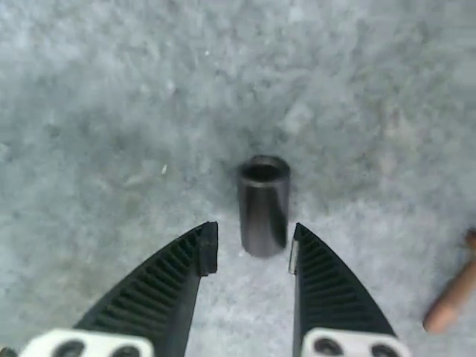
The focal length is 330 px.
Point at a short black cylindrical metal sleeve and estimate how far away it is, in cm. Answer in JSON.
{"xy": [264, 205], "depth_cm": 11.0}
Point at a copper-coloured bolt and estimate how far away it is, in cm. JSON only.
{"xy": [451, 300], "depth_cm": 15.4}
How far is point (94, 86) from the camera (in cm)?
10.3
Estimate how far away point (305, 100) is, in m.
0.11
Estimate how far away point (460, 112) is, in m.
0.11
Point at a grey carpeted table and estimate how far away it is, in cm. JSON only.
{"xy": [111, 111], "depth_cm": 10.7}
